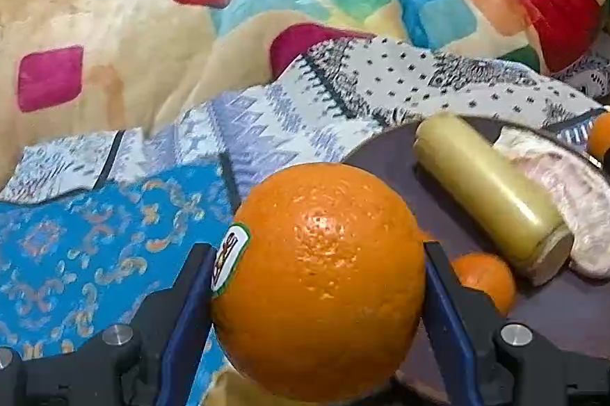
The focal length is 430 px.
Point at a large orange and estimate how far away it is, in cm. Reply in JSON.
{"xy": [318, 277], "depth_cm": 8.5}
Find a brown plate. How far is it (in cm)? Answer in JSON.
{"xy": [589, 318], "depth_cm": 17.0}
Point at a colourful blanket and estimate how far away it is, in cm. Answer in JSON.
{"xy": [75, 35], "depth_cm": 46.5}
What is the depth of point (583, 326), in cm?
16.8
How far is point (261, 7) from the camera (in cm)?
46.1
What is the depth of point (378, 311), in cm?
8.6
